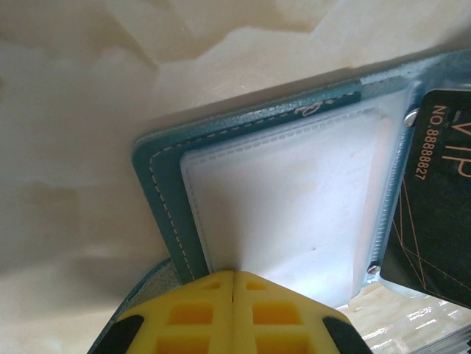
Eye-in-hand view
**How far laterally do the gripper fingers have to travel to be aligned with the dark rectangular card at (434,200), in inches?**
Right 2.4 in

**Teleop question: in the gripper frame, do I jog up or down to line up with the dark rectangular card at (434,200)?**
Up

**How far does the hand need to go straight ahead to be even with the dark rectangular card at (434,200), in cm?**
0.7 cm

